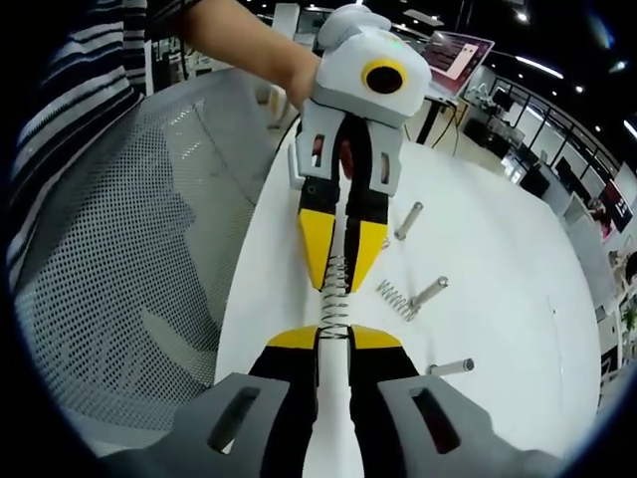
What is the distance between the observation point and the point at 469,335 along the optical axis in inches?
7.57

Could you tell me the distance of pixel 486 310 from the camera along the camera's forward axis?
216mm

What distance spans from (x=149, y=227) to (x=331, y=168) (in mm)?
178

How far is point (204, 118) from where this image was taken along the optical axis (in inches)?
7.94

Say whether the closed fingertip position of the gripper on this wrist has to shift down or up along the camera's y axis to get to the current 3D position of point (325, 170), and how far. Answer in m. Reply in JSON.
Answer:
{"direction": "up", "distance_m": 0.104}

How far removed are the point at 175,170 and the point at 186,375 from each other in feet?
0.680

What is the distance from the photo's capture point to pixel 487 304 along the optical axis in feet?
0.732

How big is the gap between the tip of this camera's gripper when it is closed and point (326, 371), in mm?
63

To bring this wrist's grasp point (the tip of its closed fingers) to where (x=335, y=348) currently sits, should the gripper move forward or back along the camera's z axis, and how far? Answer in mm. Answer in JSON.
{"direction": "forward", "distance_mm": 47}

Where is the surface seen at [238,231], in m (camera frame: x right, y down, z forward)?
(-0.118, -0.007, 0.266)

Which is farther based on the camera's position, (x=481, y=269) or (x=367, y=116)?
(x=481, y=269)

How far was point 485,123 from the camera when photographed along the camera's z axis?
11.027ft

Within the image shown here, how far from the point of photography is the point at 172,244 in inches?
6.87

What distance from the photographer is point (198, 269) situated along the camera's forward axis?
0.199m

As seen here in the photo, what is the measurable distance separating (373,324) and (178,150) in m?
0.278

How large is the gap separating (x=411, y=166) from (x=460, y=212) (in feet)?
0.469

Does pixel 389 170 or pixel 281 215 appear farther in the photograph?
pixel 281 215

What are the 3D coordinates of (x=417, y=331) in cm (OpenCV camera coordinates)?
(9.5, 9.9, 19.1)

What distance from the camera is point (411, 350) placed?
17.8 centimetres

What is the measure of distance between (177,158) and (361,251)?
214 millimetres

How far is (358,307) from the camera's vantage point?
0.201 m

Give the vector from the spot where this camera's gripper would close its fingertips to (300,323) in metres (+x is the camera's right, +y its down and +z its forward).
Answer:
(-0.028, 0.017, 0.056)

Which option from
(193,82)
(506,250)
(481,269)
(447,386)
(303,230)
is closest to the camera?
(447,386)

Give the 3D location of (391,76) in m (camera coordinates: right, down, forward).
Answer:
(0.038, -0.095, 0.094)

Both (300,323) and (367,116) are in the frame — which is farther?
(300,323)

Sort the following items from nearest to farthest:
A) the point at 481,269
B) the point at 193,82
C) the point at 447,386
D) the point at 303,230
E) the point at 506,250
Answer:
the point at 447,386
the point at 303,230
the point at 193,82
the point at 481,269
the point at 506,250
